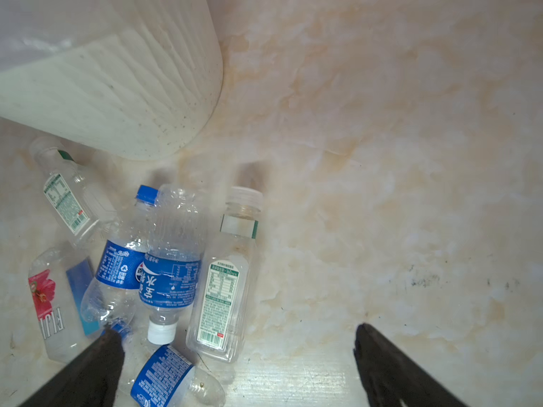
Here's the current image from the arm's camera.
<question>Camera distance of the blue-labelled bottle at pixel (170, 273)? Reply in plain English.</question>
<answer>Maybe 0.250 metres.</answer>
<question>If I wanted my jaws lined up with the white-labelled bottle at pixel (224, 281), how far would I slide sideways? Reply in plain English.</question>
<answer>It comes to 0.011 metres left.</answer>
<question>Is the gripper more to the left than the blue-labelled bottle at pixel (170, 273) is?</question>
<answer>no</answer>
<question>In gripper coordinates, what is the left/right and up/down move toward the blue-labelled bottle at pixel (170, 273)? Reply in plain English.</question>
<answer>The gripper should go 0.068 metres left and 0.087 metres down.</answer>
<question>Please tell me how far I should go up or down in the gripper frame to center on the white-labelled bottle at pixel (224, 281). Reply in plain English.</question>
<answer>The gripper should go 0.084 metres down.</answer>
